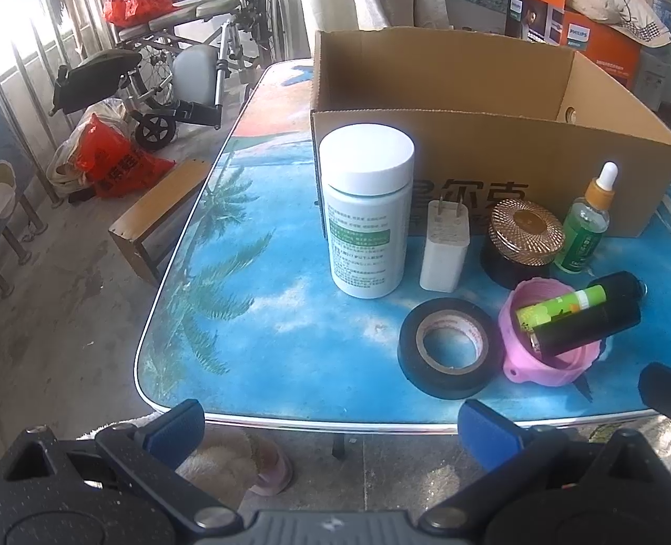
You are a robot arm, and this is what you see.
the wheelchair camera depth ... 100.5 centimeters
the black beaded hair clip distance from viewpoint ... not in frame
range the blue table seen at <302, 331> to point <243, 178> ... 19.7 centimeters
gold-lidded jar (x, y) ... <526, 240>
